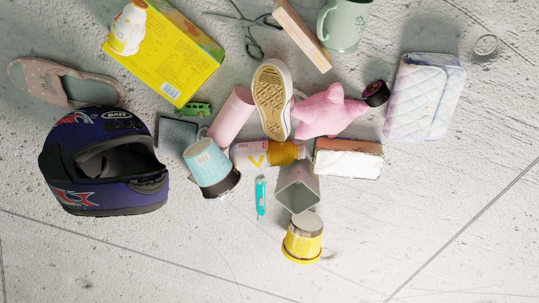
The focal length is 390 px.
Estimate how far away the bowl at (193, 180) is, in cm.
103.3
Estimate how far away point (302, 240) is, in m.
1.05
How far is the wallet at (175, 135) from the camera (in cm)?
100.2
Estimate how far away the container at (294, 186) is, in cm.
98.4
